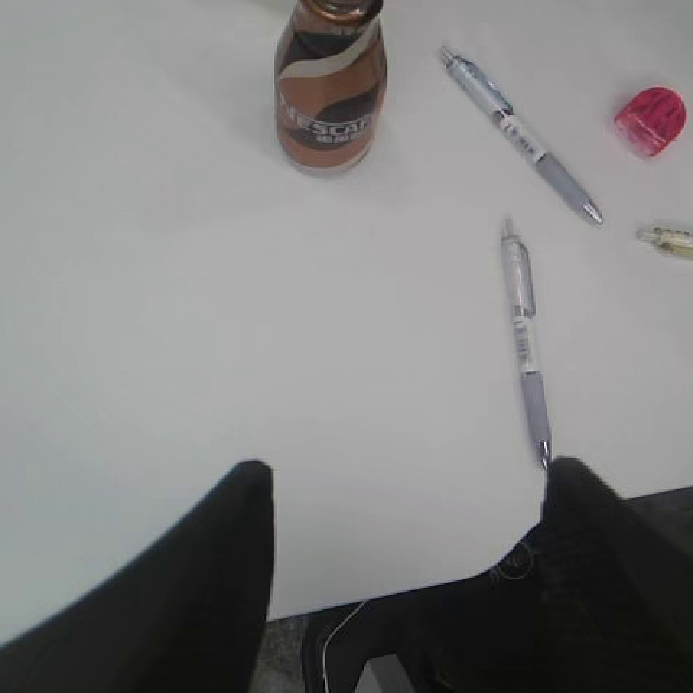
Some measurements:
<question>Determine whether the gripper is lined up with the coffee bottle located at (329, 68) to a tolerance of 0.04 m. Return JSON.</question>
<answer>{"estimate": false}</answer>
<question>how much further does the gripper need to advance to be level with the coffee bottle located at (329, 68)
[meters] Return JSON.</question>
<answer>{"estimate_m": 0.243}</answer>
